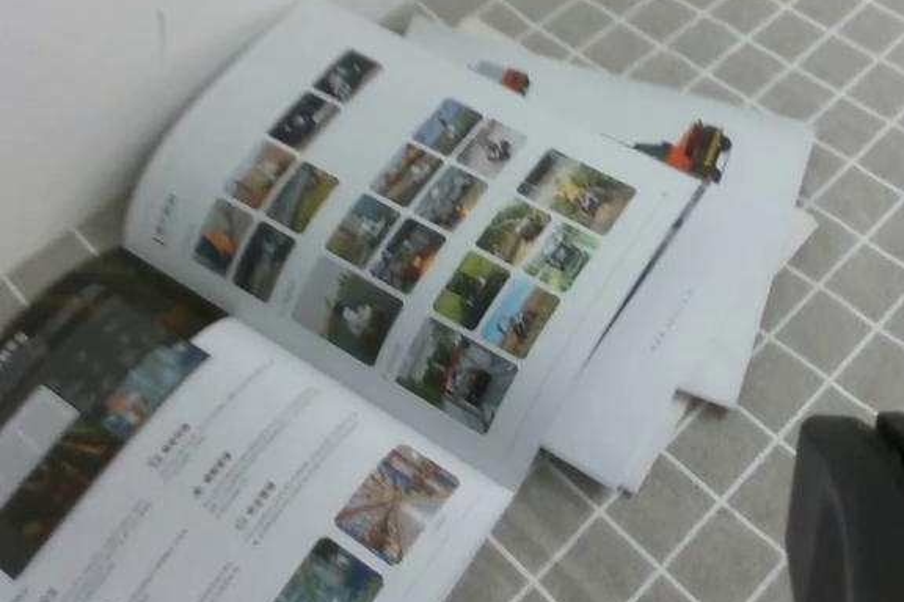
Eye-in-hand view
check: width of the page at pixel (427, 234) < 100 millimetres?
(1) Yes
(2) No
2
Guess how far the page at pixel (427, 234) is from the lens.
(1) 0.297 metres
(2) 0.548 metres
2
